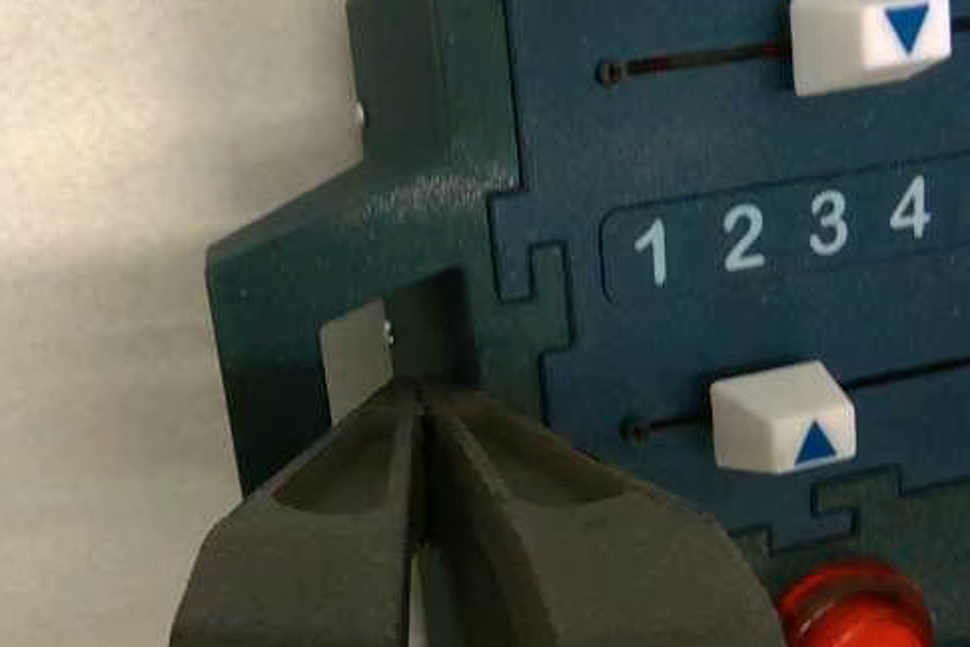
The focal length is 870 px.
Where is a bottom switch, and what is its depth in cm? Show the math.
Position in the image: (783, 414)
Opposite edges: (773, 371), (792, 471)
Size in pixels = √((792 - 773)² + (471 - 371)²) = 102 px
True size ≈ 1.6 cm
Distance = focal length · true size / size in pixels = 870 · 1.6 / 102 = 13.6 cm
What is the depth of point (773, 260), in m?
0.137
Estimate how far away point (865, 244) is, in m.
0.140
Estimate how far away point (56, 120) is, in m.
0.200
